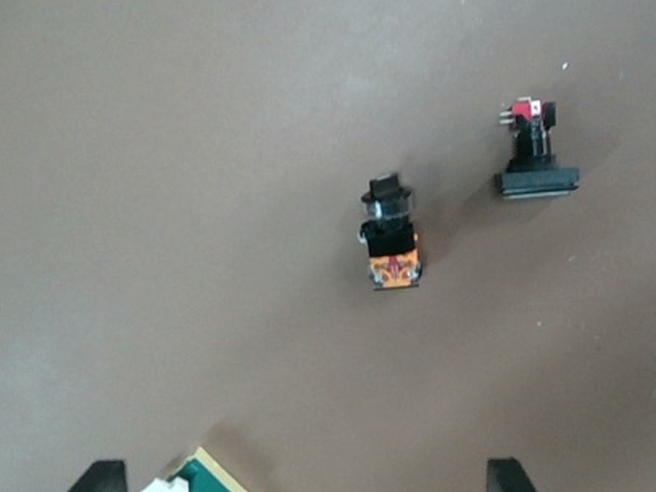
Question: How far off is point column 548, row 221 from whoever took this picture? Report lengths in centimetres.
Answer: Approx. 43.4 centimetres

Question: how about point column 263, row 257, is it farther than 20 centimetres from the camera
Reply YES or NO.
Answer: YES

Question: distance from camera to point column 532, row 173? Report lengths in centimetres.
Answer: Approx. 40.1 centimetres

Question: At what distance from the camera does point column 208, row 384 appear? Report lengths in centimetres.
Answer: Approx. 50.6 centimetres

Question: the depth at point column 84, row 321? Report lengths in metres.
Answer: Approx. 0.507 metres

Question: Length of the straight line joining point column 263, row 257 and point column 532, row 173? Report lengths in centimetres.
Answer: Approx. 20.2 centimetres

